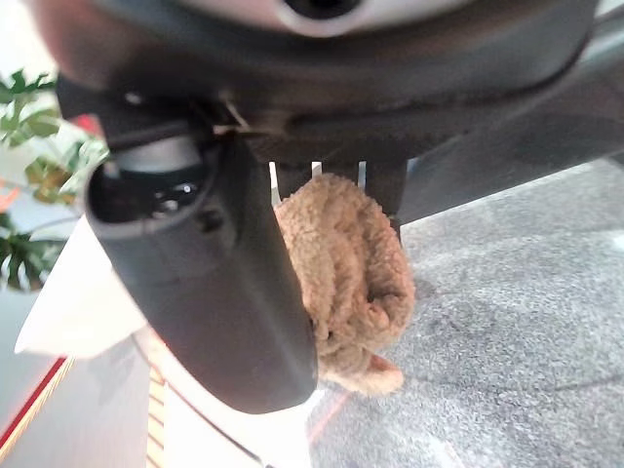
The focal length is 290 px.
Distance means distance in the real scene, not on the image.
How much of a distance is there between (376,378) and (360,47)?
9.7 centimetres

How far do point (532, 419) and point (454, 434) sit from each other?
96mm

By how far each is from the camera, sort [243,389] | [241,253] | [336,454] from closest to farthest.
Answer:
[241,253] → [243,389] → [336,454]

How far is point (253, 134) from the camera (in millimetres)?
63

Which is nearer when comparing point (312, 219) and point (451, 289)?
point (312, 219)

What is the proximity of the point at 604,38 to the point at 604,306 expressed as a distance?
1.133 feet

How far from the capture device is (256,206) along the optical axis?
2.52 inches

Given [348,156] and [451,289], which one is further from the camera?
[451,289]

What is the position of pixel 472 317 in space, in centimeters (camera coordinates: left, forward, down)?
(-24.5, 45.0, 11.5)

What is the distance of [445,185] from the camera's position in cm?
22.6

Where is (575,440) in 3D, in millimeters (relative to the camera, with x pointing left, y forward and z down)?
(-292, 319, 220)

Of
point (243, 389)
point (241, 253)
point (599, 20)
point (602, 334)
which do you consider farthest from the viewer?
point (602, 334)

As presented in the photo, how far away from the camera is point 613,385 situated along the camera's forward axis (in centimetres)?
32.2

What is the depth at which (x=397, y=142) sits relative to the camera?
0.277 ft

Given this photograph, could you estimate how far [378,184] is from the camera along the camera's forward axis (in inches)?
4.19

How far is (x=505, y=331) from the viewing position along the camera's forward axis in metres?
0.41

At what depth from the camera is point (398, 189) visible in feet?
0.35

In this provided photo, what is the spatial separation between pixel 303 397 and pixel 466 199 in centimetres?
20.2

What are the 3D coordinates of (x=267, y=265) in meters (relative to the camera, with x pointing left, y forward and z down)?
(0.010, 0.068, 0.005)

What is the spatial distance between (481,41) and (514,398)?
46.2 centimetres

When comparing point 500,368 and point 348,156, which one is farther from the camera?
point 500,368

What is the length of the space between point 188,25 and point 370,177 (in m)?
0.08

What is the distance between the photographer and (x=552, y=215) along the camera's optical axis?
1.478 feet
